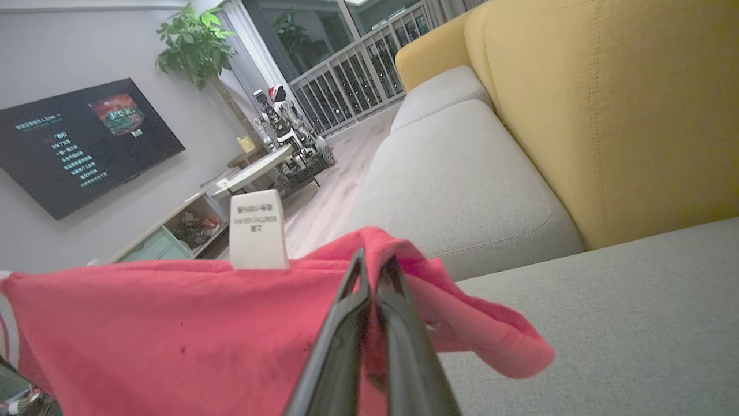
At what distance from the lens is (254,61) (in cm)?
384.5

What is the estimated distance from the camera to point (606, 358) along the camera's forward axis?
266mm

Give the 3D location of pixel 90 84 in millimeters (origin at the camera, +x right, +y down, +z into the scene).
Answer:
(-2306, -1207, 2228)

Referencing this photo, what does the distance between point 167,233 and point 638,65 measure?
2.651 meters

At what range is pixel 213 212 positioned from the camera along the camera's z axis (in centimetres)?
264.5

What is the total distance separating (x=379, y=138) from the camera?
127.57 inches

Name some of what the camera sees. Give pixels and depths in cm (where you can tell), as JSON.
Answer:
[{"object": "tag", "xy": [258, 230]}, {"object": "cubby", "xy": [193, 228], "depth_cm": 259.6}, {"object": "TV", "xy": [87, 144], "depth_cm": 206.7}]

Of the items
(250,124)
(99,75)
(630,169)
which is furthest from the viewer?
(250,124)

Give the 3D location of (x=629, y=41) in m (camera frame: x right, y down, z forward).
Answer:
(0.323, -0.235, 0.335)

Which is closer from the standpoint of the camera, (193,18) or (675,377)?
(675,377)

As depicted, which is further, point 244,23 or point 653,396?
point 244,23

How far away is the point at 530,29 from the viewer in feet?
1.842

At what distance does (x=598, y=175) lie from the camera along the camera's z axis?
45.2 centimetres

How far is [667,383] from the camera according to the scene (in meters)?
0.228

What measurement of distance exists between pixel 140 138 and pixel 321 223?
190.0 cm

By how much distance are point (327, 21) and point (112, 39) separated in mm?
2352

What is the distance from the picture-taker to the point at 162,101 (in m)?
2.774

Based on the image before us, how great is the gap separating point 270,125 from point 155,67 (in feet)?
4.192
